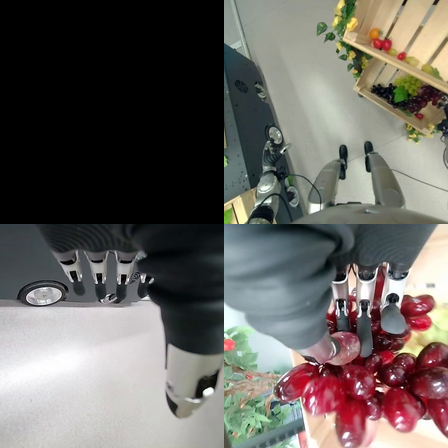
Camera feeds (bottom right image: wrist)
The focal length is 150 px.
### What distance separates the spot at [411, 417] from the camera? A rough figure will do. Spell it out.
Eighty-eight millimetres.

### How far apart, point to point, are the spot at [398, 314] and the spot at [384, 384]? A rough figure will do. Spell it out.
Fifty-five millimetres.

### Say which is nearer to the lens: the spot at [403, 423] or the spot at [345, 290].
The spot at [403, 423].

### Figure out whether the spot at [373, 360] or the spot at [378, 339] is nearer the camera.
The spot at [373, 360].

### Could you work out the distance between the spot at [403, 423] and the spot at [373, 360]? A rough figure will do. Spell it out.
Forty-six millimetres.

